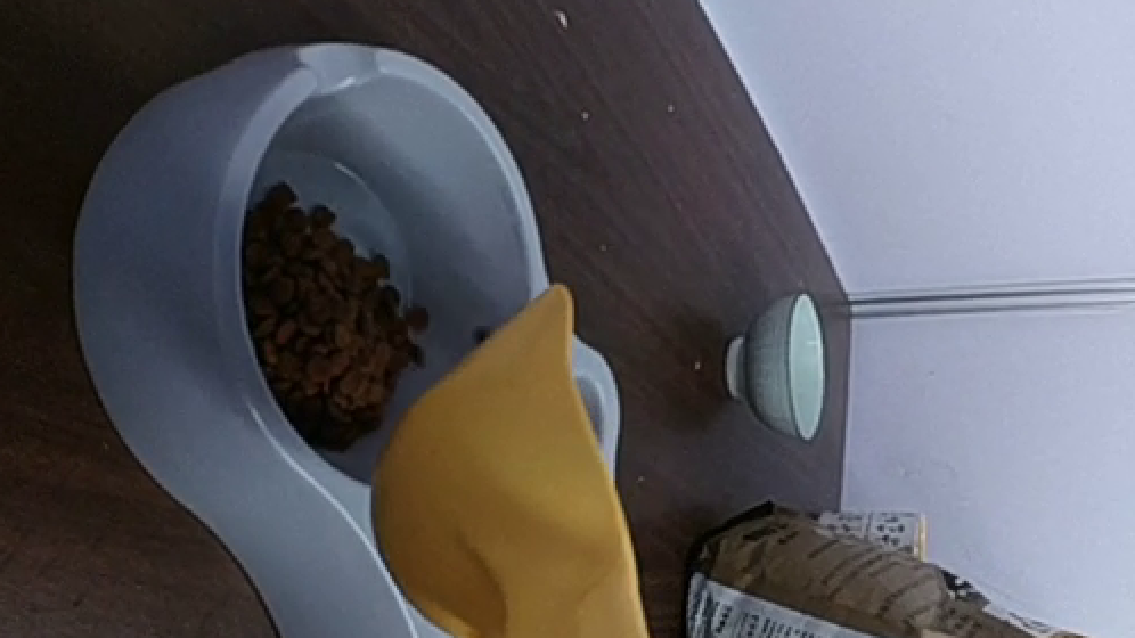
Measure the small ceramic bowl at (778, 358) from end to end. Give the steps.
Actual span ≈ 9.1 cm
Endpoints: (774, 304), (774, 429)
Span in pixels = 429 - 304 = 125 px
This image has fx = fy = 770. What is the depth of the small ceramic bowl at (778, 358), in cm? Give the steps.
Distance from the camera = focal length * actual span / span in pixels = 770 * 9.1 / 125 = 56.1 cm
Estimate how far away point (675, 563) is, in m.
0.49
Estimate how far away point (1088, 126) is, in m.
0.65
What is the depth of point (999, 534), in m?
0.88
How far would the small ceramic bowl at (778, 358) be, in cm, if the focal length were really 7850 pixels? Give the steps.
Distance from the camera = focal length * actual span / span in pixels = 7850 * 9.1 / 125 = 571.5 cm
